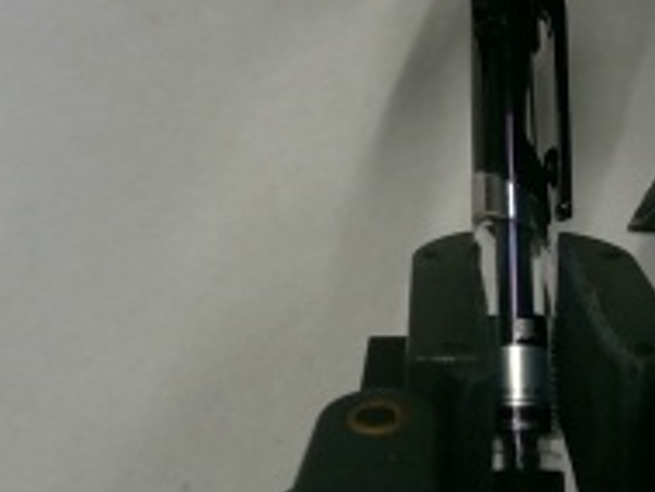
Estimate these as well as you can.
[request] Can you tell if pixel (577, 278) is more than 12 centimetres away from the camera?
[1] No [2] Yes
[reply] 1
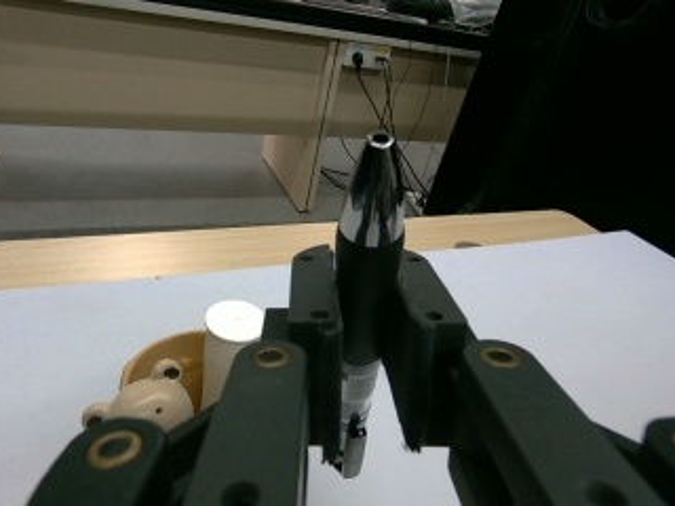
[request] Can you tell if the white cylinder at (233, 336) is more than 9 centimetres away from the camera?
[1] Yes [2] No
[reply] 1
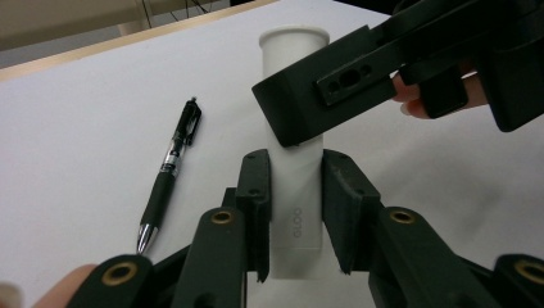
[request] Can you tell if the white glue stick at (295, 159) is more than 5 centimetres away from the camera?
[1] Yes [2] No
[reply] 1
